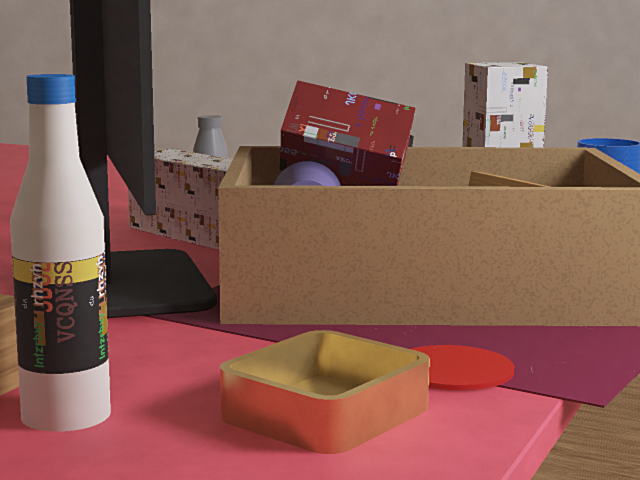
The box at x=346, y=134: how much farther than the bottle at x=59, y=271, in cm? Answer in JSON.
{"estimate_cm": 39.0}

Camera-to-coaster at x=465, y=367 range, in cm? Answer in JSON.
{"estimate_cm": 85.5}

How far away does point x=280, y=471 sit from the point where this was shot, in cm? Answer in JSON.
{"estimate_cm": 68.3}

How much extra distance from the camera does point x=639, y=473 have compared with the tray at x=328, y=375, in cm? Answer in JSON.
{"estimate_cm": 153.1}

